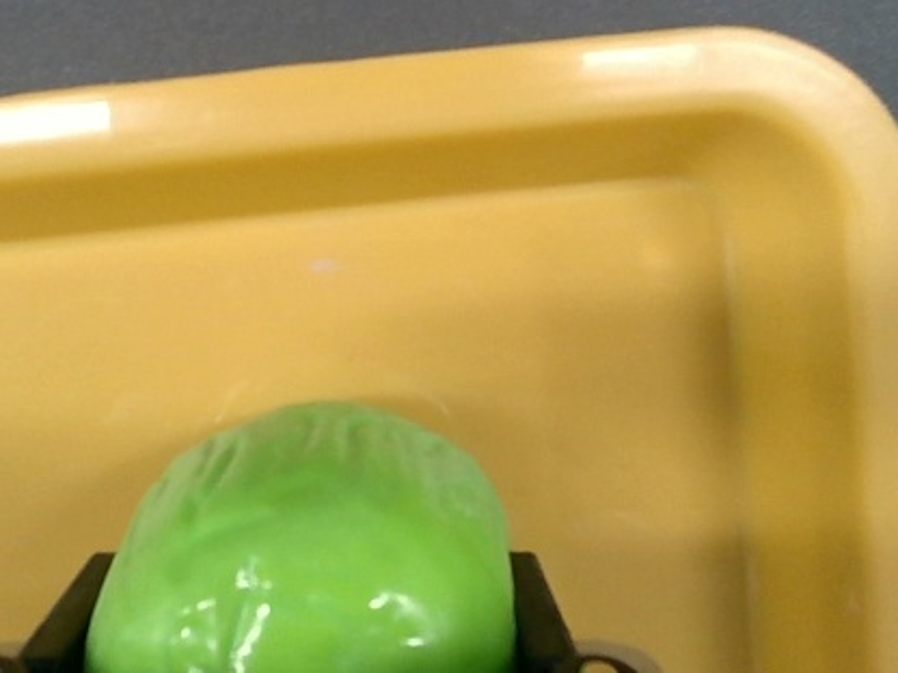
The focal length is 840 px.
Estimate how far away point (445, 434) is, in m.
0.17
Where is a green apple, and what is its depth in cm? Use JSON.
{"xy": [296, 615], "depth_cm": 10.9}
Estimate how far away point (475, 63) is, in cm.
14.3
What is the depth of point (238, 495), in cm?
11.9
